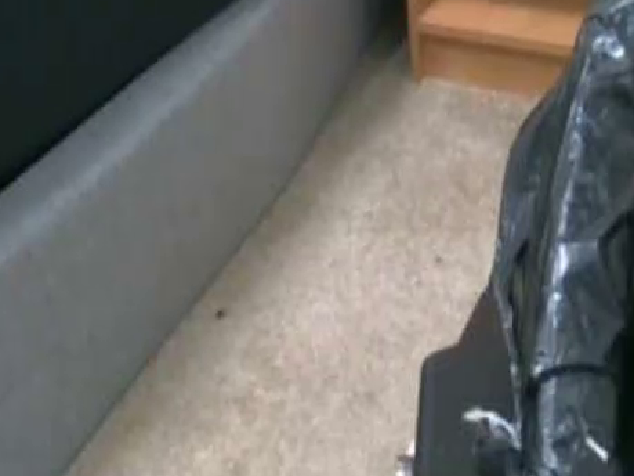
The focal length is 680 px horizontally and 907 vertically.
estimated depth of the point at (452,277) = 68.3 centimeters
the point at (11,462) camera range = 55.9 centimeters
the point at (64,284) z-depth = 56.9 centimeters
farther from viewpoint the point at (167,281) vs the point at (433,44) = the point at (433,44)
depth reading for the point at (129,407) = 64.4 centimeters
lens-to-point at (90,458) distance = 61.2 centimeters
